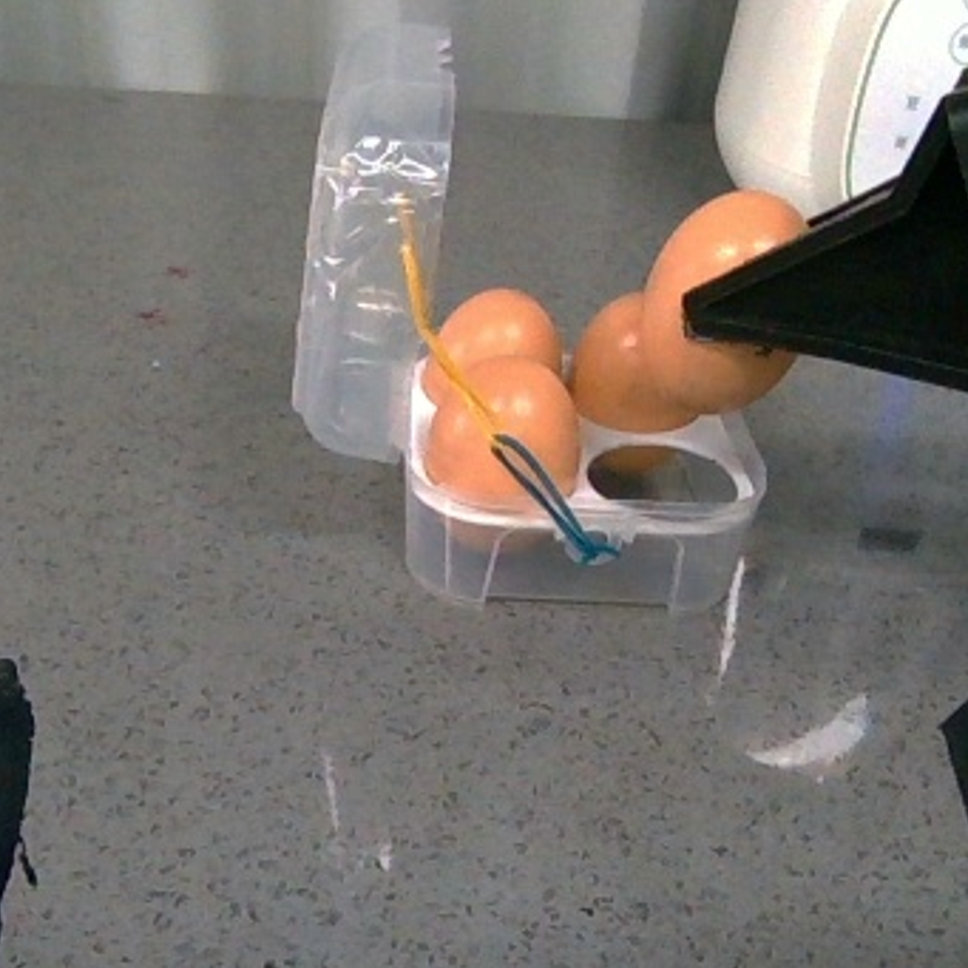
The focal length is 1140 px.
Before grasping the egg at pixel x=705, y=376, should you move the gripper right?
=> yep
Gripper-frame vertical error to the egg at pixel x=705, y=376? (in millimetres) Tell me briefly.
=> The gripper should go 56 mm down.
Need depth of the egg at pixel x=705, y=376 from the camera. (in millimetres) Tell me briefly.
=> Somewhere near 291 mm.
